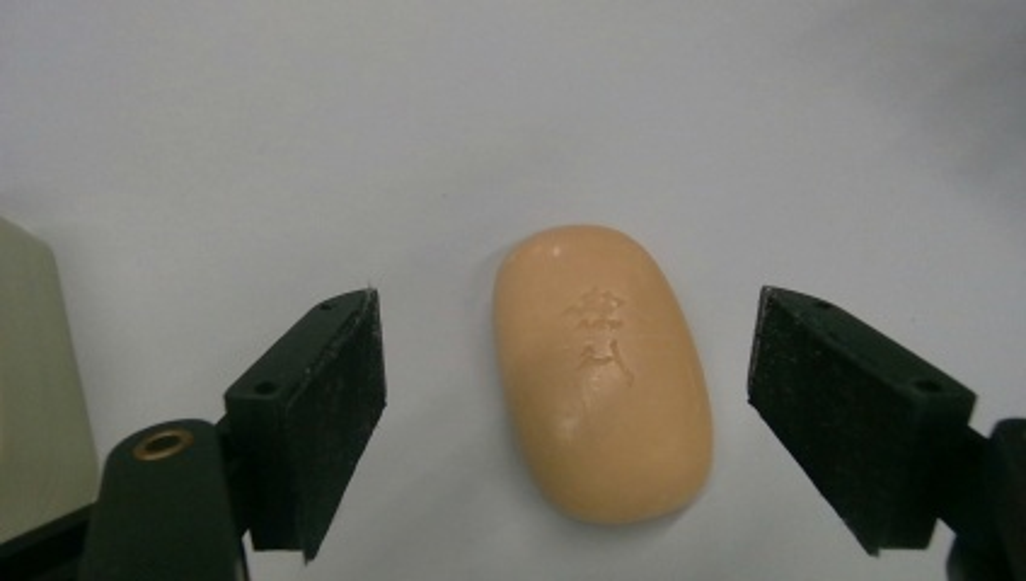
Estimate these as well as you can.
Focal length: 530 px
- How long is the peach soap bar @ (603, 369) at its longest point, in meters? Round it.
- 0.09 metres
- Determine the physical width of the peach soap bar @ (603, 369). (in meters) Round it.
- 0.06 metres
